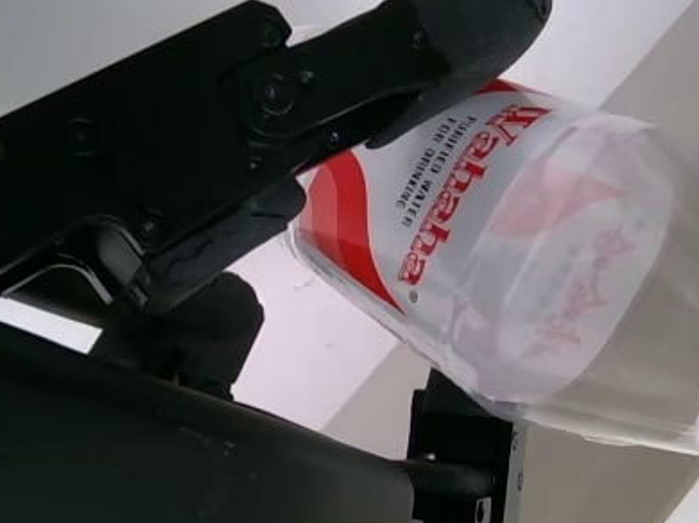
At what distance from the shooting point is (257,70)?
84 mm

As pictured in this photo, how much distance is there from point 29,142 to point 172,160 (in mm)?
15

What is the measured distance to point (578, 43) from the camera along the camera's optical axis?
506 millimetres

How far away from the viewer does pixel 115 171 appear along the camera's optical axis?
0.250ft

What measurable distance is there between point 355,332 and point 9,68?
0.34 m

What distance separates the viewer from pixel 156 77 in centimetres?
8.0

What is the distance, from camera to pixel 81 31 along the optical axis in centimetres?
23.9

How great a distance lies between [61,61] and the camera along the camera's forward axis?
241 mm

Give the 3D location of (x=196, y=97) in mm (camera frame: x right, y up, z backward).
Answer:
(-17, 19, -81)

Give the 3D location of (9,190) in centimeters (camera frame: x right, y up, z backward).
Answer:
(-3.4, 0.7, -7.2)

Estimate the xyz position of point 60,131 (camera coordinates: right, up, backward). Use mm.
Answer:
(-30, 14, -75)

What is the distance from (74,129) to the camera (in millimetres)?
76

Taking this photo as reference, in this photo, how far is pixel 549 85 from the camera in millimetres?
512

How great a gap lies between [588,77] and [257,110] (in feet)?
1.74

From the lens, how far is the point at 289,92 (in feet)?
0.28
